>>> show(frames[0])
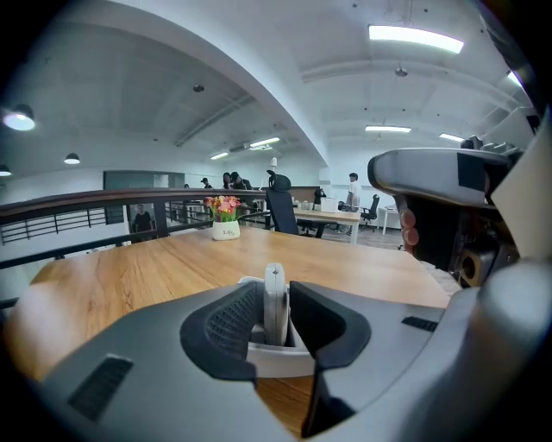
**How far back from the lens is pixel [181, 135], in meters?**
4.61

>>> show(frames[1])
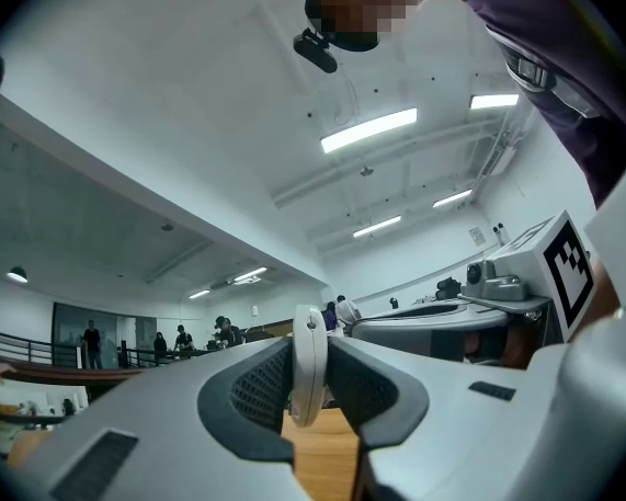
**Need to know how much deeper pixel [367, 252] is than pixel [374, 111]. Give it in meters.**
3.15

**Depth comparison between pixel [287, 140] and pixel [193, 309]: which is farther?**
pixel [193, 309]

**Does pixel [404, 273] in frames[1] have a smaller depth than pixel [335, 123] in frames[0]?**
No

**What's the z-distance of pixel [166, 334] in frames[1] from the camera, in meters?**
4.70

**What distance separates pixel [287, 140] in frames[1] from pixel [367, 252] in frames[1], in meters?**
4.24

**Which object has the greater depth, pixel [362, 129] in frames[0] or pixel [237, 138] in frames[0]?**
pixel [237, 138] in frames[0]

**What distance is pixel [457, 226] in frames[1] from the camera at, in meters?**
4.91

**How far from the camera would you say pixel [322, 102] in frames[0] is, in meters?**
2.58

